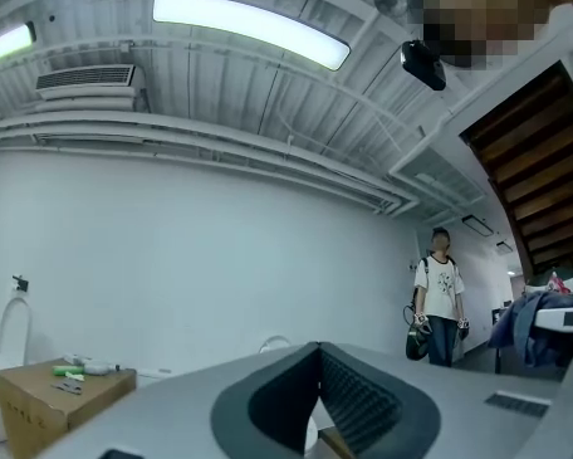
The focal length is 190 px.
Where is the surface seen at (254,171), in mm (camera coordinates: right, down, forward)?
(-308, -550, 1788)

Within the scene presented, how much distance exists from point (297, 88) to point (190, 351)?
7.282ft

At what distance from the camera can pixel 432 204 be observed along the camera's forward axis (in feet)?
7.432

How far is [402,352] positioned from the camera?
162.3 cm

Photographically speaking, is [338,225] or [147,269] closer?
[147,269]

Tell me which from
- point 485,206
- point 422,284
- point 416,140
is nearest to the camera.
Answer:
point 422,284

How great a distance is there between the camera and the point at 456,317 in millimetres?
1116

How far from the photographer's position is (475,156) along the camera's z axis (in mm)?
1241

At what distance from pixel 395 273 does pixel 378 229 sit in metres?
0.593

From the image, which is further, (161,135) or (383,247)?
(383,247)

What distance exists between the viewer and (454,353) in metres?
1.805

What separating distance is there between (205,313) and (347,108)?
6.833ft

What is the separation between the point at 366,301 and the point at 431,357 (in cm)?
83.3

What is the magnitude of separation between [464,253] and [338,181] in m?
3.205

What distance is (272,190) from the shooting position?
1954 mm

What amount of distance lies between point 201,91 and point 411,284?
3.106 m

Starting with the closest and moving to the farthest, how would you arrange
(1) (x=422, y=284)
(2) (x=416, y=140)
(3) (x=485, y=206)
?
(1) (x=422, y=284), (2) (x=416, y=140), (3) (x=485, y=206)

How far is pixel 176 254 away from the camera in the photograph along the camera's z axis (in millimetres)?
1443

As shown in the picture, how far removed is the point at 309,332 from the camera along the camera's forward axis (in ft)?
4.855

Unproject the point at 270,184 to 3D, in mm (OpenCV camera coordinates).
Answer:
(-168, -473, 1979)

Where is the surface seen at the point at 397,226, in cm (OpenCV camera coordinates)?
(153.5, -5.8, 235.7)

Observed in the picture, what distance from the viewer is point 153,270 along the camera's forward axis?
4.401 ft

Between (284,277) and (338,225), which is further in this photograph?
(338,225)
